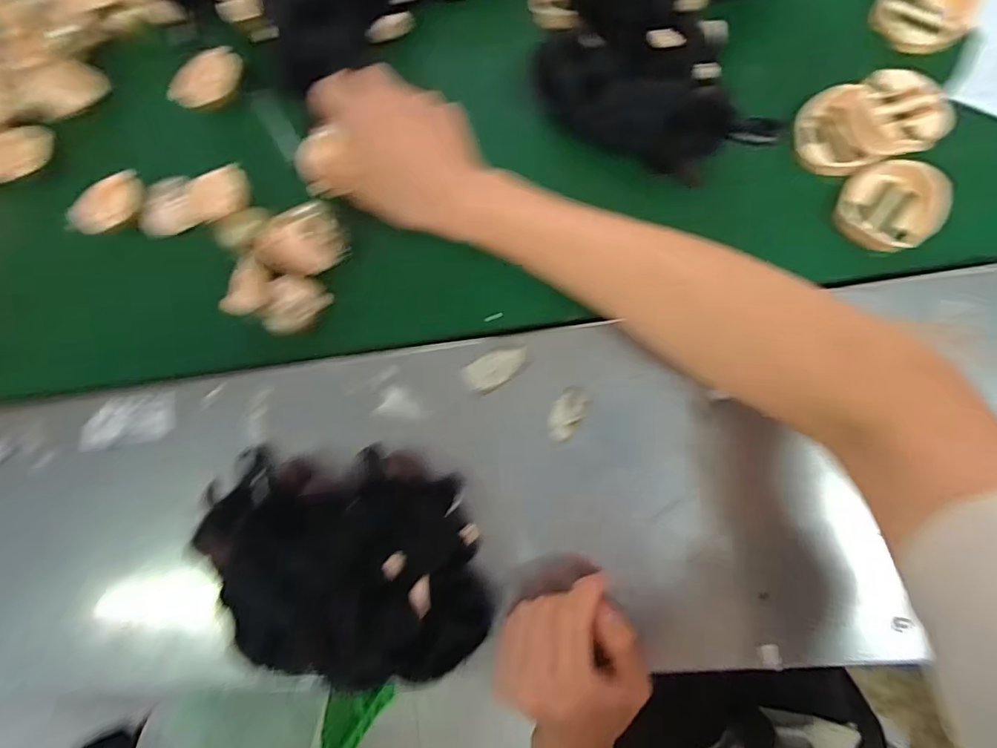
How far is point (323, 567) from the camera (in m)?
0.30
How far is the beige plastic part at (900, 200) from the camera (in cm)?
33.8
